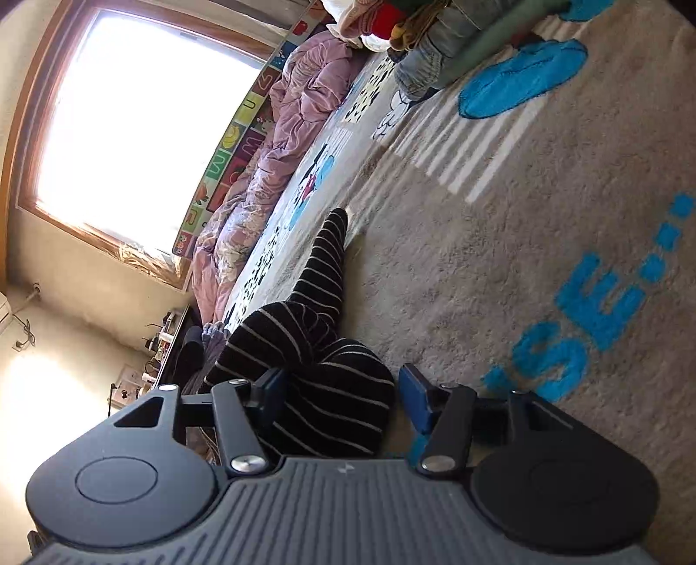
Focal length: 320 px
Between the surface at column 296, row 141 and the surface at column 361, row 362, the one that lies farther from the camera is the surface at column 296, row 141.
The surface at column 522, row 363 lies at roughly 0.10m from the camera.
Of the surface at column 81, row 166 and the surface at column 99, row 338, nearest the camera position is the surface at column 81, row 166.
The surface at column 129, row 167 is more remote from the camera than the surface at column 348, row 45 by 0.53m.
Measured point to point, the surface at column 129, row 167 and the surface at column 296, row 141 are 1.16m apart.
